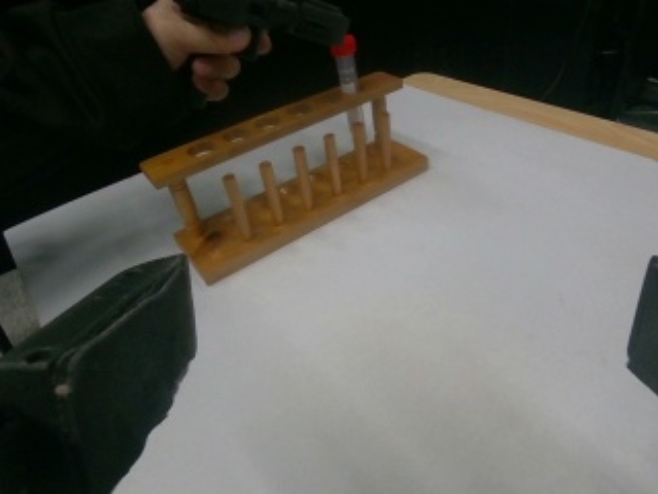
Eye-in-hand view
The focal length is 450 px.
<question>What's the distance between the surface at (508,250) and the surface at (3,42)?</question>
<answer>About 39 cm, straight-line.</answer>
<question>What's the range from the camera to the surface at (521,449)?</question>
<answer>It's roughly 22 cm from the lens.</answer>
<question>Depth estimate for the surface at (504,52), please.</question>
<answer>Approximately 147 cm.</answer>
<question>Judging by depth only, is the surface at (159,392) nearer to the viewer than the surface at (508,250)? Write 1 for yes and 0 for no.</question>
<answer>1</answer>
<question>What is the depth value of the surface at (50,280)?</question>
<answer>Around 39 cm.</answer>
